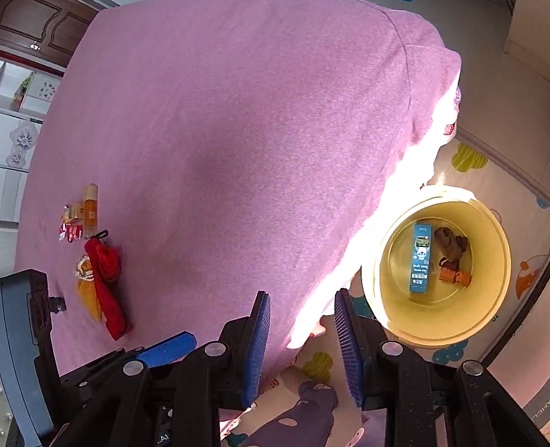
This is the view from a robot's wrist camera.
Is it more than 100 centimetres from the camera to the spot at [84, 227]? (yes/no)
no

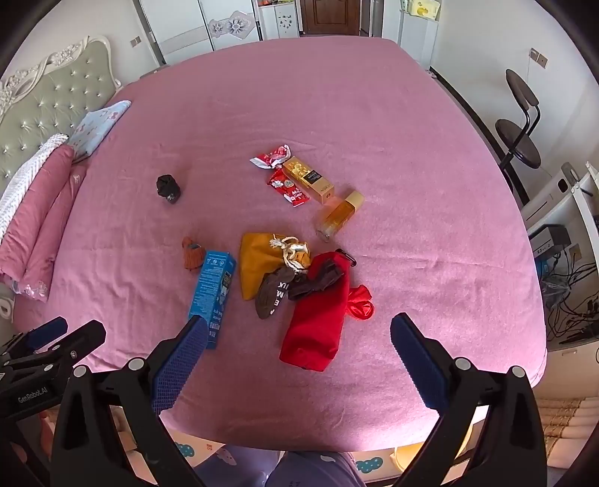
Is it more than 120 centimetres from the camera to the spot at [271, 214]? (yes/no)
no

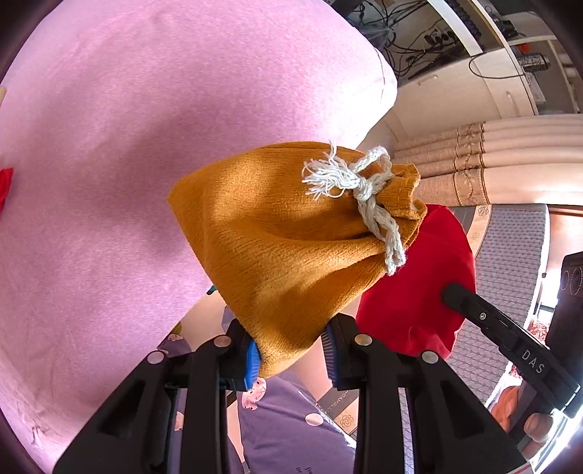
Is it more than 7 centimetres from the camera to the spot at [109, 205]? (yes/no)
yes

